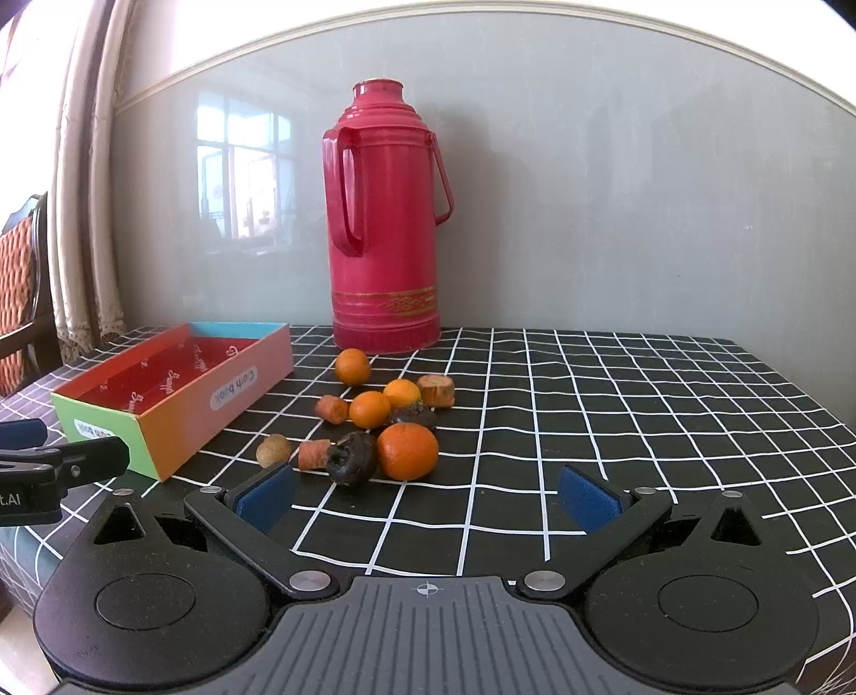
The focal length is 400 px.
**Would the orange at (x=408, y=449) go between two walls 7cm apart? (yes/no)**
yes

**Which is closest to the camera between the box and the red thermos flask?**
box

